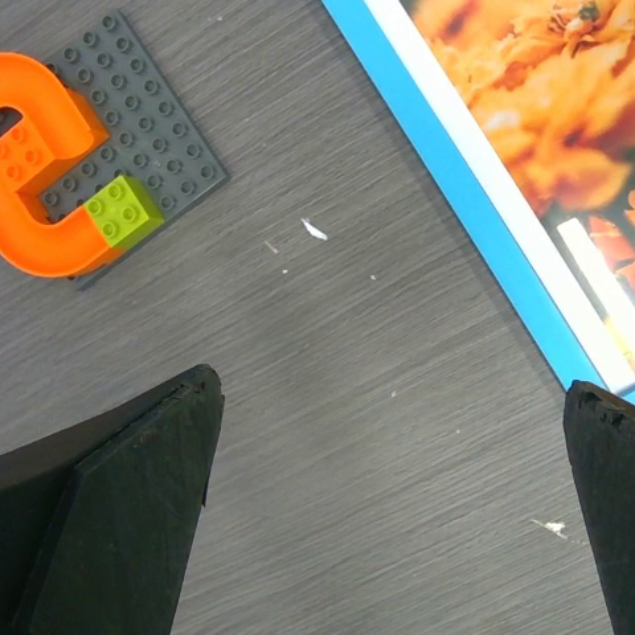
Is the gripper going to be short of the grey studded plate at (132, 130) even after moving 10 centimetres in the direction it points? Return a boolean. true
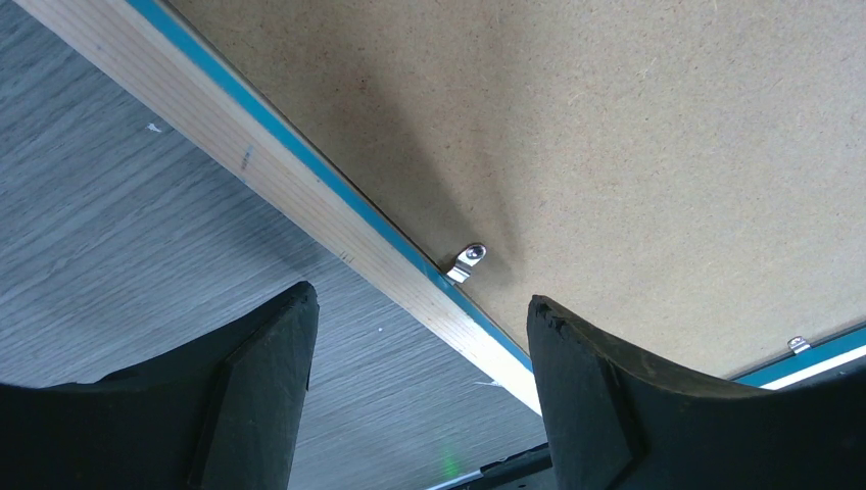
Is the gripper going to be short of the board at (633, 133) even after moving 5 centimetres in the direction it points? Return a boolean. false
